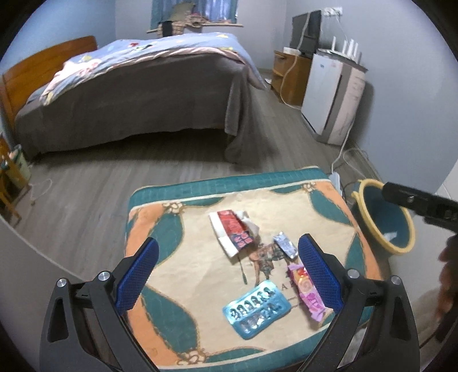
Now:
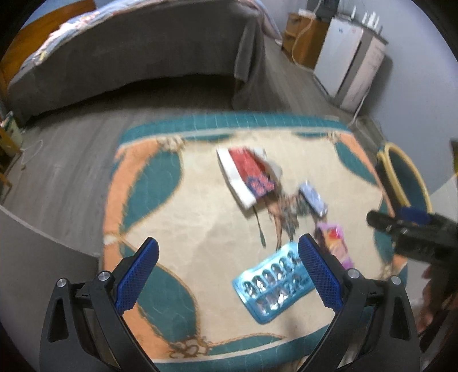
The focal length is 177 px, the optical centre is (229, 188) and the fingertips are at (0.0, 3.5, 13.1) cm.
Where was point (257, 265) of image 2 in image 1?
[240, 298]
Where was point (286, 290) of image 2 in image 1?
[263, 315]
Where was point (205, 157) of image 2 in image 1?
[200, 219]
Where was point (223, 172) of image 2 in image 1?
[214, 230]
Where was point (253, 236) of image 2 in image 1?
[237, 277]
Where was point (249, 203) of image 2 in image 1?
[233, 254]
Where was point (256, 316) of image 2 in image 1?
[241, 334]
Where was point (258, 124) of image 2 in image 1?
[242, 187]
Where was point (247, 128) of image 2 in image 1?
[233, 191]
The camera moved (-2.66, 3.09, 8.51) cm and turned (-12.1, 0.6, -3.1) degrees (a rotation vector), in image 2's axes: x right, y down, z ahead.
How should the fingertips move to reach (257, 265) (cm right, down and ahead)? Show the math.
Match in image 1: (240, 298)
Lens distortion: too large to triangulate
Estimated depth ≈ 19.4 cm
Right of the camera ≈ 3.3 cm
Down from the camera ≈ 9.2 cm
From the fingertips = (right, down, depth) − fingertips = (3.3, 9.2, 19.4) − (0.0, 3.5, 13.1) = (3.3, 5.7, 6.3) cm
If I closed now, would that point be between the fingertips? no
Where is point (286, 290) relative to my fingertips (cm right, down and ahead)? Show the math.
Match in image 1: (263, 315)
Lens distortion: too large to triangulate
Estimated depth ≈ 17.5 cm
Right of the camera ≈ 6.7 cm
Down from the camera ≈ 12.0 cm
From the fingertips = (right, down, depth) − fingertips = (6.7, 12.0, 17.5) − (0.0, 3.5, 13.1) = (6.7, 8.5, 4.4) cm
If I closed now, would that point be between the fingertips? no
